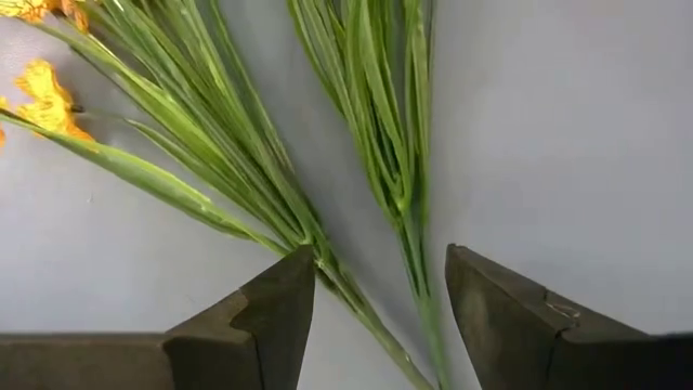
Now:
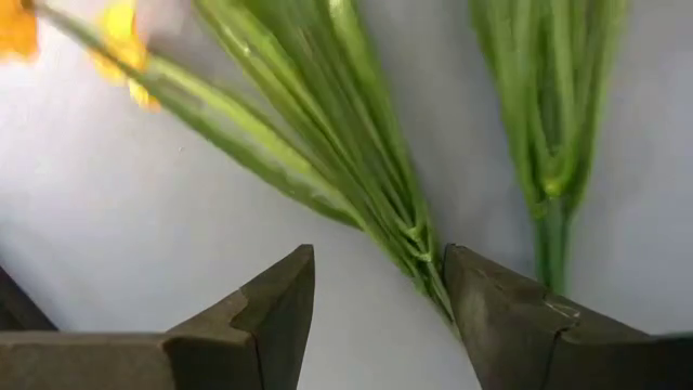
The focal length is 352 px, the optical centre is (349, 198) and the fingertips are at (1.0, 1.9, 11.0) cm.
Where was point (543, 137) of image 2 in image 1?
[385, 167]
